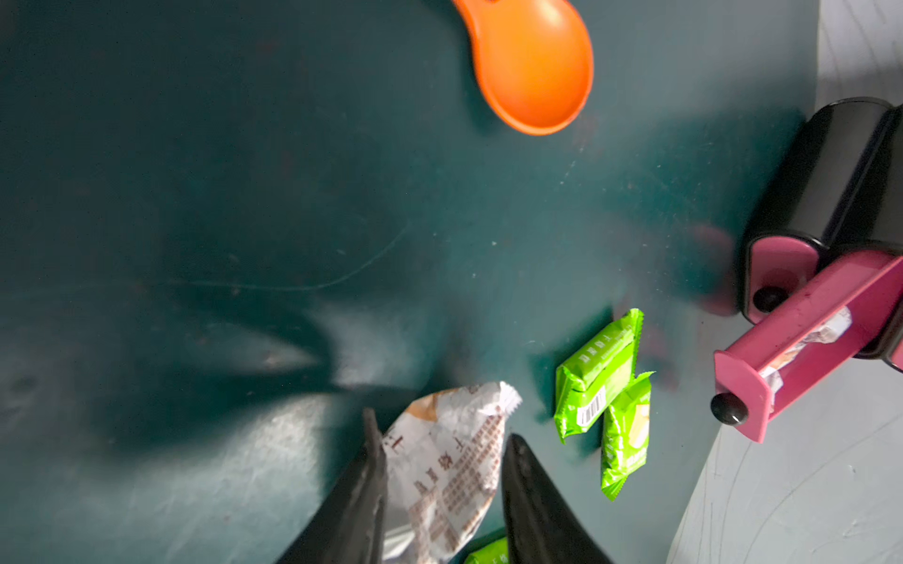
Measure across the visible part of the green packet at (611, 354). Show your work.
True size ~ 8.6 cm
Edge pixels: (555, 419), (643, 318)
Size in pixels = sqrt((643 - 555)**2 + (419 - 318)**2) = 134 px
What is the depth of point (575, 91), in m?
0.108
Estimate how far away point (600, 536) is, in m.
0.318
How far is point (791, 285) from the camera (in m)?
0.336
